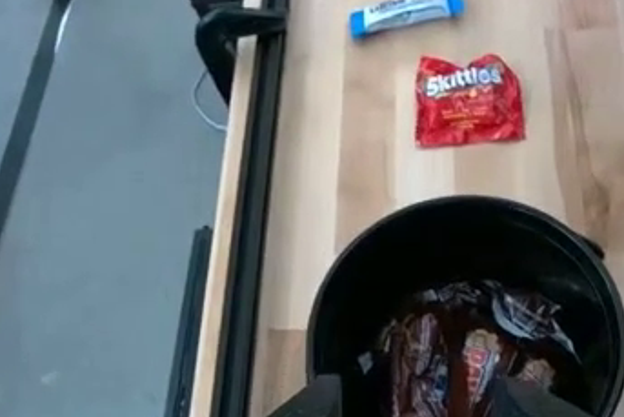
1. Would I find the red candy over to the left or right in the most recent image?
Right.
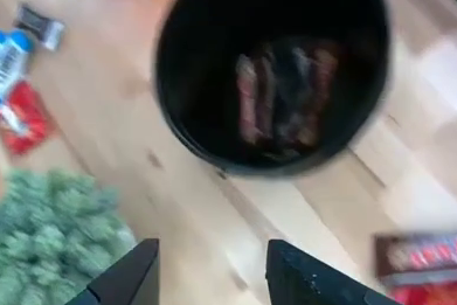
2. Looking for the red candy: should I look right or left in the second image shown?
Left.
